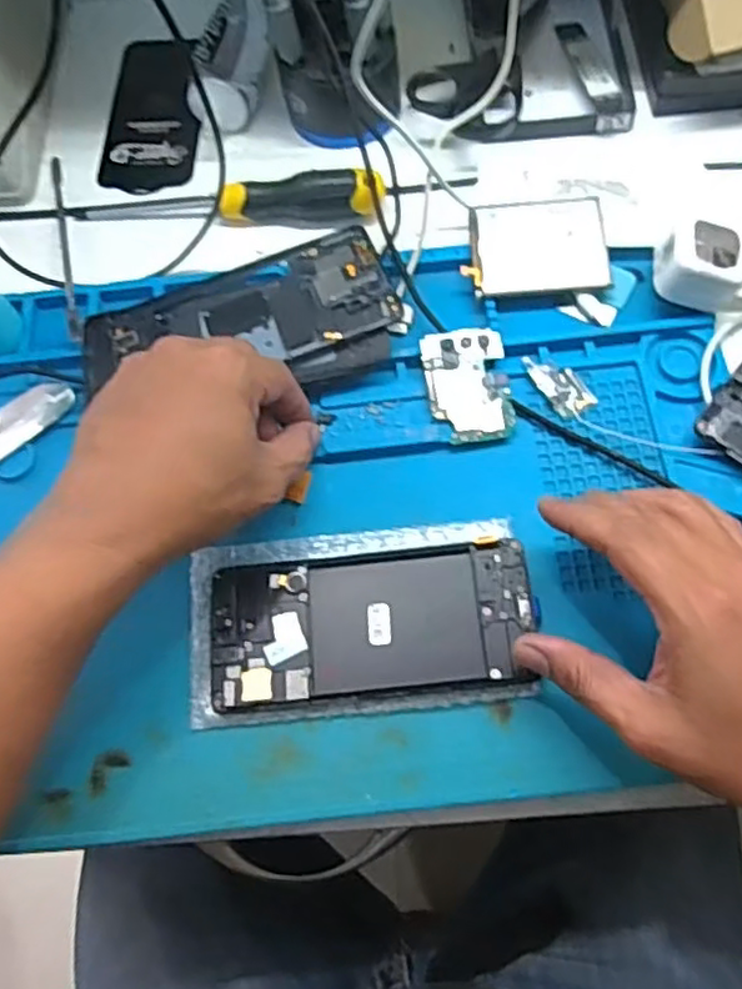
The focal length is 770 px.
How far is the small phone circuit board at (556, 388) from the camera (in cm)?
44.3
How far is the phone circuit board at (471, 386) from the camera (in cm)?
43.6
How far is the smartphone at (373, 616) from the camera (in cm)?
38.6
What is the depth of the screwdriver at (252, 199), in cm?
49.7
